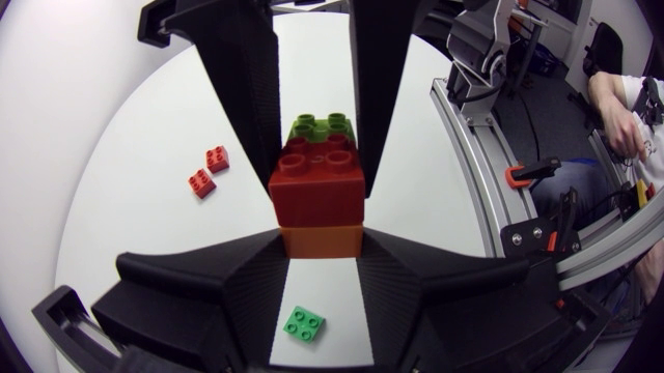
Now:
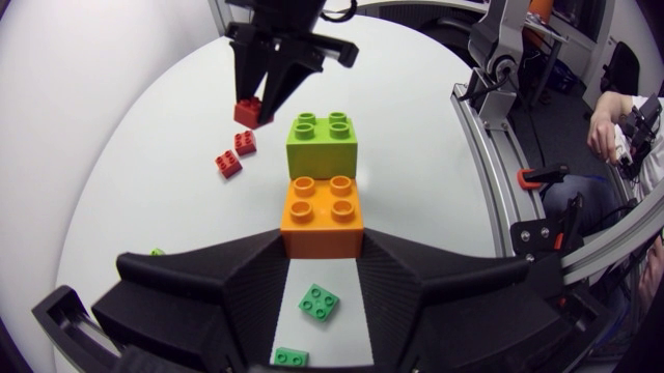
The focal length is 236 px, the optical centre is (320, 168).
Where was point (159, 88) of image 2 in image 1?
[133, 104]
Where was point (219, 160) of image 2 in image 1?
[192, 180]
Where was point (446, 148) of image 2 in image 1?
[429, 149]
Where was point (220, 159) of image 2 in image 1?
[193, 179]
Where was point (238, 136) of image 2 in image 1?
[209, 153]
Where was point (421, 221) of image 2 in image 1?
[406, 231]
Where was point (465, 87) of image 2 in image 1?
[444, 82]
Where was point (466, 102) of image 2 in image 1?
[447, 98]
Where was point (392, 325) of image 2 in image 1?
on the gripper
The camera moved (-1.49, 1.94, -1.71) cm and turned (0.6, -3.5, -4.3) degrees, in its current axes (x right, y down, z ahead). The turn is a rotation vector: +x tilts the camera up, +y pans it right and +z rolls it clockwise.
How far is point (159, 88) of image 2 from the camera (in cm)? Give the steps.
In image 1: (133, 104)
Lens distortion: too large to triangulate
Depth ≈ 57.6 cm
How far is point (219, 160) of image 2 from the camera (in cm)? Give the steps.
In image 1: (192, 180)
Lens distortion: too large to triangulate
Depth ≈ 33.7 cm
